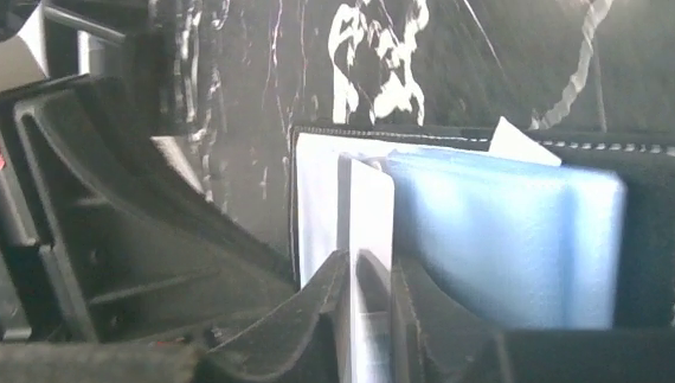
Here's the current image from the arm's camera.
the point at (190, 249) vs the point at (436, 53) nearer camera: The point at (436, 53)
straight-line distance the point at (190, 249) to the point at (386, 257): 9.8 centimetres
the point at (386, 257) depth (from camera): 13.7 centimetres
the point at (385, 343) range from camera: 13.8 centimetres
